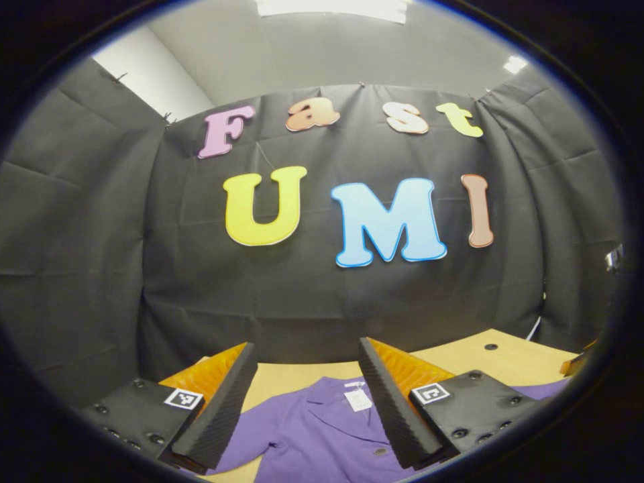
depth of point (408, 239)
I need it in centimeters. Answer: 72.7 cm from the camera.
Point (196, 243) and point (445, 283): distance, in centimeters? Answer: My estimate is 106.5 cm.
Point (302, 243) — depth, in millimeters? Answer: Roughly 791 mm from the viewpoint.
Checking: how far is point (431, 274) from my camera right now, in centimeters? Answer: The camera is 71.1 cm from point (431, 274).
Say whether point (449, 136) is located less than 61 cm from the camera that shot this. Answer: No.
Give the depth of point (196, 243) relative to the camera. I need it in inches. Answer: Point (196, 243) sits about 33.9 in away.
